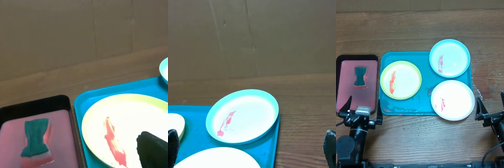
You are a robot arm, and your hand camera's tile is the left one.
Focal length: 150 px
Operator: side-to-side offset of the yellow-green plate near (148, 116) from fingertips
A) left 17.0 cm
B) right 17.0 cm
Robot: B)
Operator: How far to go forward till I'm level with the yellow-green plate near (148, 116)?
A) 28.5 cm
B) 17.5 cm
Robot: B)
